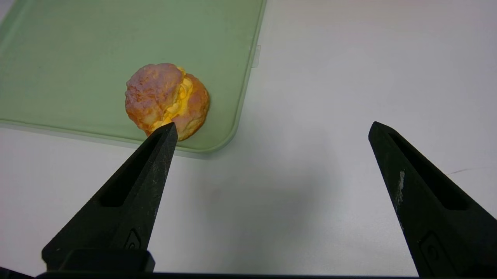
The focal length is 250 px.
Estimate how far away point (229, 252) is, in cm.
21.8
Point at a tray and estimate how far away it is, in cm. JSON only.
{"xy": [78, 43], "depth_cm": 33.4}
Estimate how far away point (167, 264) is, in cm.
22.3
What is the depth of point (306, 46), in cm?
27.7
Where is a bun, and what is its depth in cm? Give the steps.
Pixel: (166, 94)
Endpoints: (125, 94), (208, 107)
Size in the image = sqrt((208 - 125)^2 + (107 - 94)^2) = 84 px
Real size: about 7.5 cm
Depth = focal length * real size / size in the image = 250 * 7.5 / 84 = 22.3 cm
